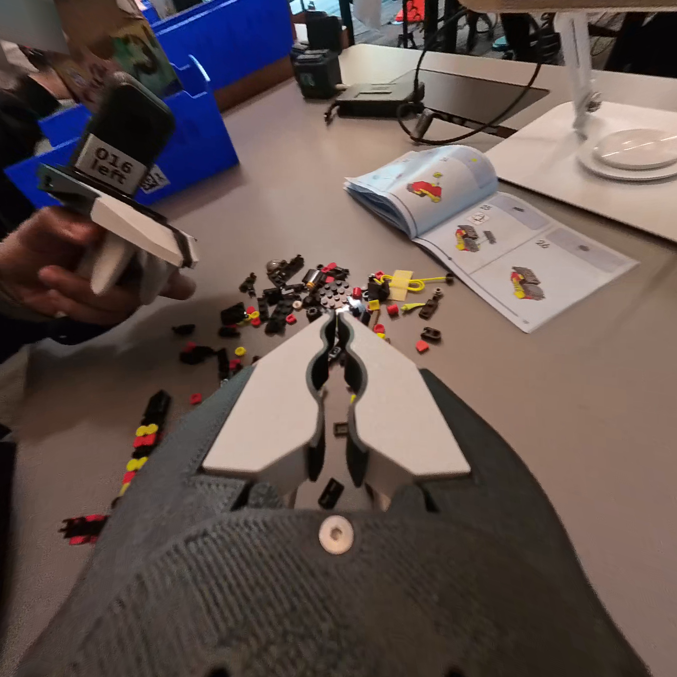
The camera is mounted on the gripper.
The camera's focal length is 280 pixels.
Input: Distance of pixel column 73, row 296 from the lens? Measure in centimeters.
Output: 20.6 cm
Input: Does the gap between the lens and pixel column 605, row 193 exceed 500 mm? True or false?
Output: false
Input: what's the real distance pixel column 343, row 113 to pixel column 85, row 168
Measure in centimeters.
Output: 39.0 cm
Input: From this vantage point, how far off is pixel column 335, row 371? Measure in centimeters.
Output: 21.7 cm
